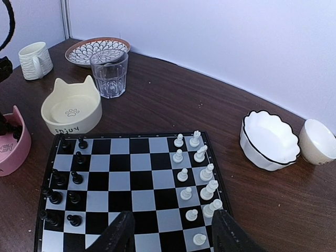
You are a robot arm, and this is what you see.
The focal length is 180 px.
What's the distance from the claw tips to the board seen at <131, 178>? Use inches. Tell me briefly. The gap between the jaw tips and the board seen at <131, 178> is about 6.7 in.
